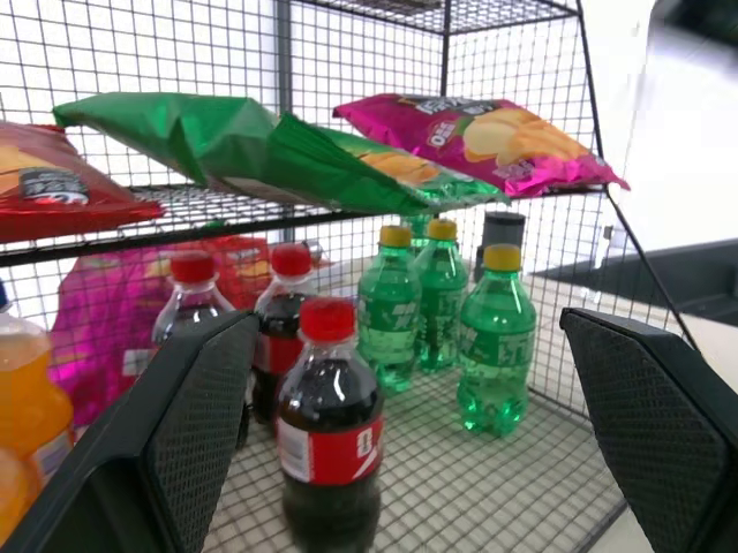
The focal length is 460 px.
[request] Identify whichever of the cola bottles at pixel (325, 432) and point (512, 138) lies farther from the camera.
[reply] That's point (512, 138).
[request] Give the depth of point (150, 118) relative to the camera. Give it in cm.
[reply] Point (150, 118) sits about 19.2 centimetres away.
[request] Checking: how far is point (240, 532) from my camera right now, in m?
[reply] Roughly 0.285 metres from the viewpoint.
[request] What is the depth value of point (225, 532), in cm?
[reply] 28.4 centimetres.
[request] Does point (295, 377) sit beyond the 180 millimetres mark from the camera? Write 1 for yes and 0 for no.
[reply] 1
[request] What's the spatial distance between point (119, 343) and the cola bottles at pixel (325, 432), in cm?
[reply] Looks like 24.6 centimetres.
